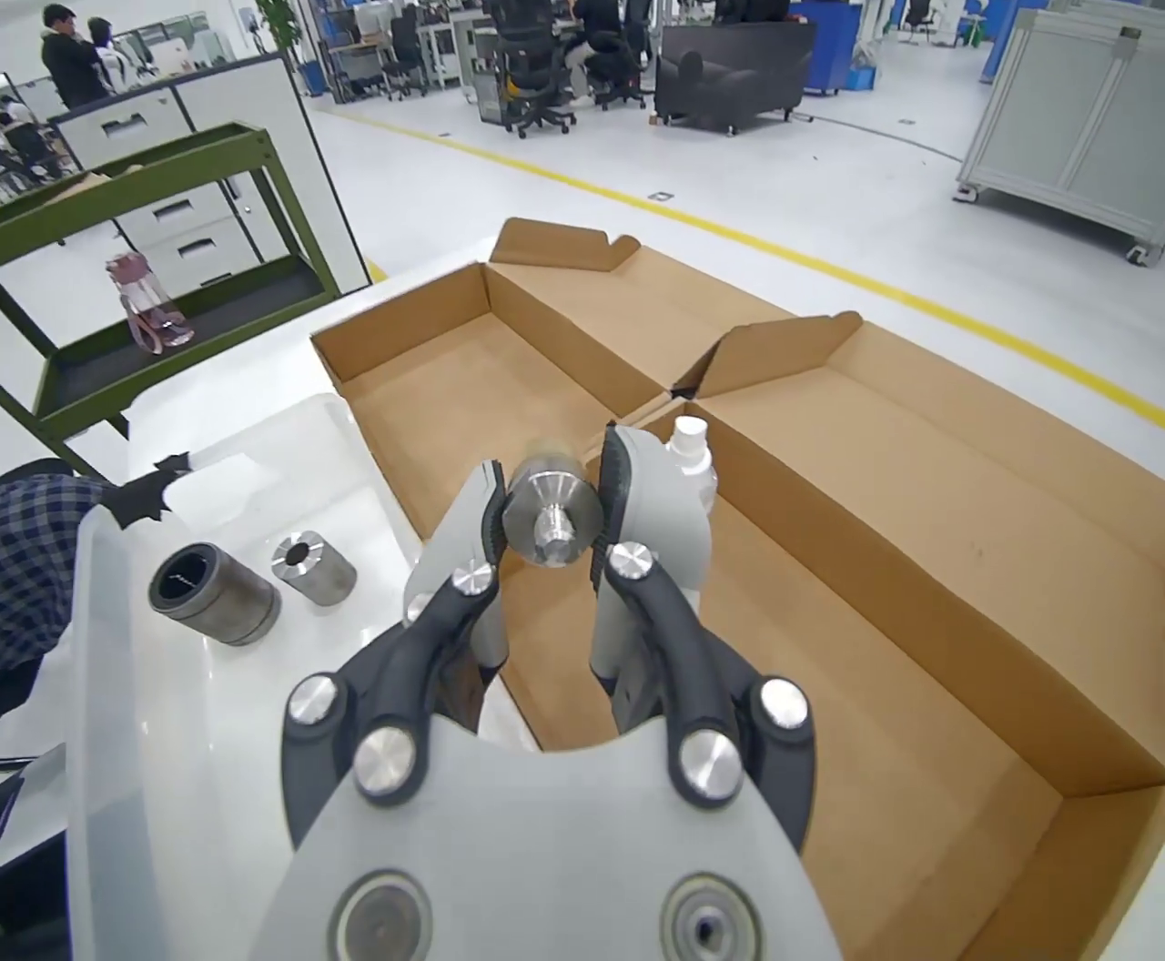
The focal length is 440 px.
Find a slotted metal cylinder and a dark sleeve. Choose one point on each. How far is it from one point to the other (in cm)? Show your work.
Slotted metal cylinder: at (310, 569), depth ≈ 29.8 cm
Dark sleeve: at (214, 598), depth ≈ 28.1 cm
Difference across the image ≈ 5.9 cm
Depth difference = 29.8 - 28.1 = 1.7 cm
Straight-line distance = √(difference across the image² + depth difference²) = √(5.9² + 1.7²) = 6.1 cm
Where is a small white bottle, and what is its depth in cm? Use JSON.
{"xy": [691, 444], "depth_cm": 22.1}
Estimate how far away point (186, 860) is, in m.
0.238
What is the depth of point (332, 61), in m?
4.419
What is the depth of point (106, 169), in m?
0.796
